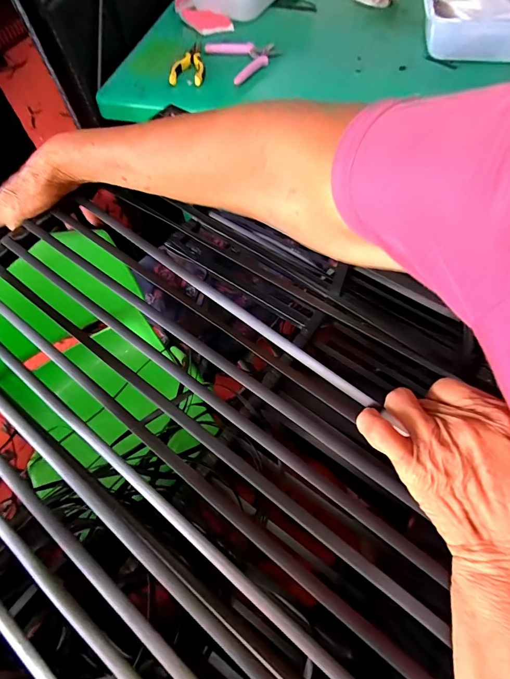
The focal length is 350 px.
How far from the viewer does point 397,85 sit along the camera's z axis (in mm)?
681

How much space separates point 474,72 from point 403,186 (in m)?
0.713

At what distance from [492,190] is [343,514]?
0.356 metres

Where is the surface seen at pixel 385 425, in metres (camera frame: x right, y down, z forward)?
(0.079, 0.052, 0.212)

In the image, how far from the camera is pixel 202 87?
66.7 centimetres

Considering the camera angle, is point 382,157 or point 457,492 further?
point 457,492

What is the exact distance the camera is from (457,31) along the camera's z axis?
0.616 meters

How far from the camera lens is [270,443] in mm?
242

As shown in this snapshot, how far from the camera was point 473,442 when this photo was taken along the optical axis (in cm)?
19.3

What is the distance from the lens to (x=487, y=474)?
18.8cm

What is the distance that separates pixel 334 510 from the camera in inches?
15.30

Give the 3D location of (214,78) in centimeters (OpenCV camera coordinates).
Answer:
(-7.8, -49.9, 66.6)

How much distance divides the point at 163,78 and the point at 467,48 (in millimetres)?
573

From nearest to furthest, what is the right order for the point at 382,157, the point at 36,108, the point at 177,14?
the point at 382,157
the point at 177,14
the point at 36,108

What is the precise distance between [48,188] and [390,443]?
1.171ft

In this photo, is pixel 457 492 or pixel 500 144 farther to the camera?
pixel 457 492

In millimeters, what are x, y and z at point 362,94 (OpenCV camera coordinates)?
(214, -488, 694)

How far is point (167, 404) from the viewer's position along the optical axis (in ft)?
0.848

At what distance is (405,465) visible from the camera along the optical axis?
0.668ft

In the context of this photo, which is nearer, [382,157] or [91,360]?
[382,157]

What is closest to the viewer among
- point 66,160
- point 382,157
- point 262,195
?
point 382,157

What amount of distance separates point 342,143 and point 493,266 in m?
0.097

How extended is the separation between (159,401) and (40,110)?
5.926ft
